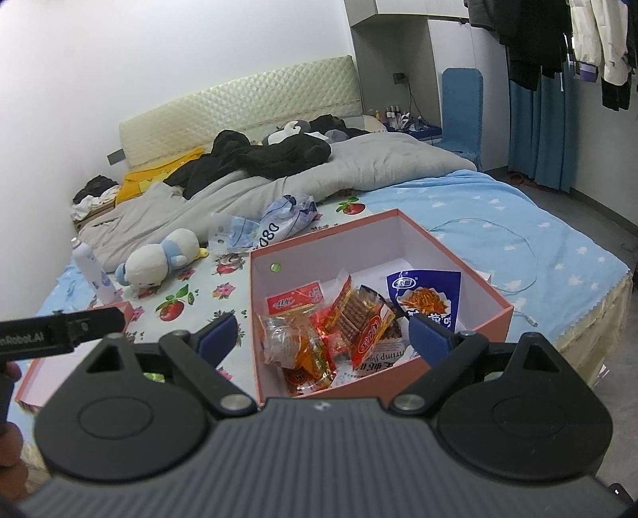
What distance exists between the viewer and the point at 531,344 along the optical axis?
7.1 cm

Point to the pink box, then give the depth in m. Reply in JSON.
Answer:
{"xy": [479, 285], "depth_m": 0.356}

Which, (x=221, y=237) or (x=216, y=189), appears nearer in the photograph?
(x=221, y=237)

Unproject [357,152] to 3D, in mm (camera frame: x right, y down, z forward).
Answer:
(127, -358, 1087)

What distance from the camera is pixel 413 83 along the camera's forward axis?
1.925m

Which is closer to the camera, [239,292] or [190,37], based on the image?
[239,292]

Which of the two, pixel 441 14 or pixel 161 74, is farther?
pixel 161 74

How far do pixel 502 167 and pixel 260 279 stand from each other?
2437 mm

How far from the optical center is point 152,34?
4.904ft

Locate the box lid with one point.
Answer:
(36,375)

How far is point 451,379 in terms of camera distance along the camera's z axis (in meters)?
0.062

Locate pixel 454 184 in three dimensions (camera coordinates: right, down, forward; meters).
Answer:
(0.420, -0.199, 0.876)

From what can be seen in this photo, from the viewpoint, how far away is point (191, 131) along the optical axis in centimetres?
185.9

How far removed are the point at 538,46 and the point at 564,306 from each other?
1179mm

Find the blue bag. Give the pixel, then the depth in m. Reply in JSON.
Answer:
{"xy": [425, 295], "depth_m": 0.389}

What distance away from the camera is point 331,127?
1.664 m

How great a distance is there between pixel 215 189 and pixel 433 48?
1644 mm

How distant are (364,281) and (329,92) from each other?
181.3 centimetres

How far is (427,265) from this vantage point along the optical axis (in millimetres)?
512

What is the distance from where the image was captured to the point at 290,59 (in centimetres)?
184.3
